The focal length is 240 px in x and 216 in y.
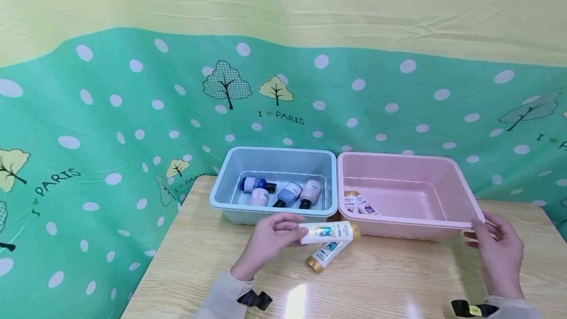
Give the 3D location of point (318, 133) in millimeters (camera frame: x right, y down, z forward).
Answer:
(87, -72, 605)

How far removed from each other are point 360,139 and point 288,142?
0.183 m

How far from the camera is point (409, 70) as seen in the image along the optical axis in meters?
0.447

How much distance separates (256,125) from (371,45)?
317 millimetres

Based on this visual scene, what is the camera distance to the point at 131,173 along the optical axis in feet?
1.663

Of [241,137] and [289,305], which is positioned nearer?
[289,305]

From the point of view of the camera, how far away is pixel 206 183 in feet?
2.588

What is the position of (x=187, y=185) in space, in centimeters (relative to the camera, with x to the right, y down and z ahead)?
(-31.0, 9.3, 78.7)

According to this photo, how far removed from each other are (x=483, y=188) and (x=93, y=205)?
3.055 feet

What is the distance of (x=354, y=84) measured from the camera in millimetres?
493

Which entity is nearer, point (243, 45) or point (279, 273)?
point (243, 45)

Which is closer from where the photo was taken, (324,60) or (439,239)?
(324,60)

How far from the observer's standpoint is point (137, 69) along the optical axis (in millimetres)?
509

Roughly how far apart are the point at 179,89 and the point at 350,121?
1.284 ft

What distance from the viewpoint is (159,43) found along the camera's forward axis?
46.3cm

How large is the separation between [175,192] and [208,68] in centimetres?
44.8

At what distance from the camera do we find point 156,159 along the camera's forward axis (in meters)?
0.642

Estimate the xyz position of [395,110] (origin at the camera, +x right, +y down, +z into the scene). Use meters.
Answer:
(0.241, -0.116, 0.524)

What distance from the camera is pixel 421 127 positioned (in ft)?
1.799

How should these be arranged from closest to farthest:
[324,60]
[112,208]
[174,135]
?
[324,60] → [112,208] → [174,135]

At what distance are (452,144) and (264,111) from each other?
45.5 centimetres

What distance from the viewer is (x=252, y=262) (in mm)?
407

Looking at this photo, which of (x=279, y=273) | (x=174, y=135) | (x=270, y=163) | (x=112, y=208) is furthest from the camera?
(x=270, y=163)
